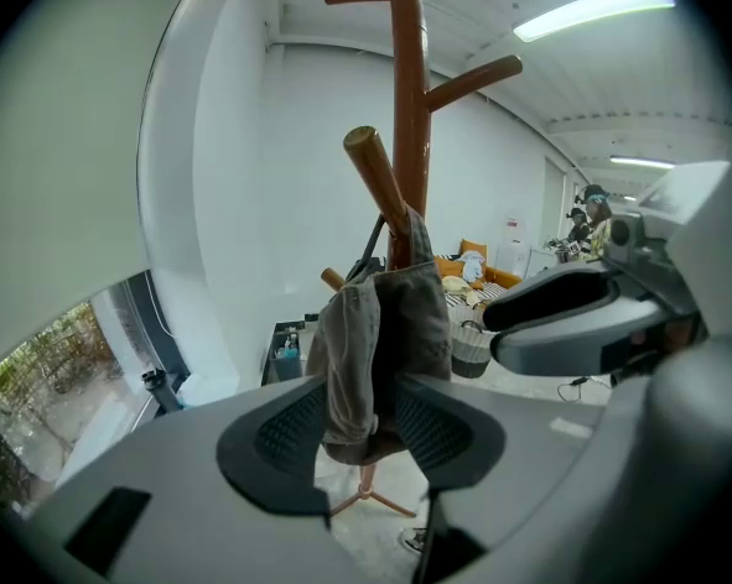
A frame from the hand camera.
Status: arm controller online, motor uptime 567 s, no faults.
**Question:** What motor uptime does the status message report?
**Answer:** The reported motor uptime is 567 s.

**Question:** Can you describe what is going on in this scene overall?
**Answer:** A gripper is positioned around a grey-brown cloth item that hangs from a wooden stand in a white room. Another robotic gripper reaches in from the right, and people can be seen in the background. A window on the left looks out on plants and bare ground.

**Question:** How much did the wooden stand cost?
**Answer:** The photo doesn't show what the stand cost, so I can't tell.

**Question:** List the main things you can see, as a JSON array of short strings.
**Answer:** ["wooden stand", "grey-brown cloth item", "gripper jaws", "second robotic gripper", "window", "basket", "orange seat", "people", "ceiling lights"]

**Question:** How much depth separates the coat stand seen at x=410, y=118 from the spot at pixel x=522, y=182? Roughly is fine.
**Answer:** 1.9 m

